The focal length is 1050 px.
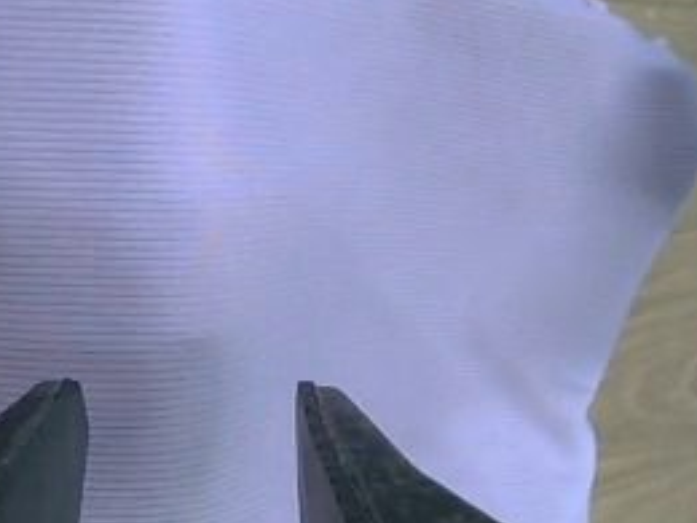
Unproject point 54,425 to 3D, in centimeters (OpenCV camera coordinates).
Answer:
(-3.5, 2.0, 12.3)

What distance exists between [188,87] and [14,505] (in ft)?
0.308

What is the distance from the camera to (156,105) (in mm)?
172

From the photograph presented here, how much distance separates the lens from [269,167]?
19.5cm

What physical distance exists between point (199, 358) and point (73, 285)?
0.087 feet

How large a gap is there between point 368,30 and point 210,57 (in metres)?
0.040

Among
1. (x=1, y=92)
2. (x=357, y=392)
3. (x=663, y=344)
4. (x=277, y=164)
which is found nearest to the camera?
(x=1, y=92)

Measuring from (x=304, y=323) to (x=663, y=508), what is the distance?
0.221m

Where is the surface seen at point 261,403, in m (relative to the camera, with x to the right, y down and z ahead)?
(-0.017, 0.027, 0.197)

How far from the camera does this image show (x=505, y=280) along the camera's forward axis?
0.803ft

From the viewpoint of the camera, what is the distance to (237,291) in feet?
0.618

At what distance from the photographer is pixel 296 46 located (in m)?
0.197

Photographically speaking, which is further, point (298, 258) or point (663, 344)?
point (663, 344)

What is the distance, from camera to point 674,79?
0.256 meters

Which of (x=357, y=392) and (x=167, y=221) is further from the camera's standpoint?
(x=357, y=392)

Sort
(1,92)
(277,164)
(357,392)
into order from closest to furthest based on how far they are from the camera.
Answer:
1. (1,92)
2. (277,164)
3. (357,392)

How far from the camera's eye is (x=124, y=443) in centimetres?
17.5

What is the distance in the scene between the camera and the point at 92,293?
0.170 m

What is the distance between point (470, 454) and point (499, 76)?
0.087 m

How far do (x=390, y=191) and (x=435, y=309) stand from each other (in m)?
0.031

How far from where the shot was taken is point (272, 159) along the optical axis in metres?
0.195

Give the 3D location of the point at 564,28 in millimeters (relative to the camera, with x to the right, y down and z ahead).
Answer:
(46, -51, 236)

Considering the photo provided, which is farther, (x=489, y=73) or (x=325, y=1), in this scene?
(x=489, y=73)
